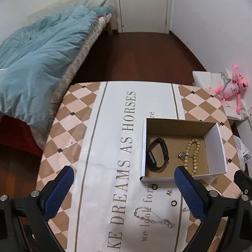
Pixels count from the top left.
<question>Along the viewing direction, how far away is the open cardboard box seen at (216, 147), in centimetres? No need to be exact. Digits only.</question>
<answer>24</answer>
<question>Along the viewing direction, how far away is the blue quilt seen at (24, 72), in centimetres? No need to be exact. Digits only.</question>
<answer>30</answer>
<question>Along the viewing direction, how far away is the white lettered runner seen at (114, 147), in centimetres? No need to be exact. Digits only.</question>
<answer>30</answer>
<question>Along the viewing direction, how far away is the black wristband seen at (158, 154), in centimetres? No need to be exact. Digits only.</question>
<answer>29</answer>
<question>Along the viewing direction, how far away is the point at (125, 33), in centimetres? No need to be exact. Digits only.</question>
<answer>185</answer>
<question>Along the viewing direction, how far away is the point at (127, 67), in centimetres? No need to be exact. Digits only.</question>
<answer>122</answer>
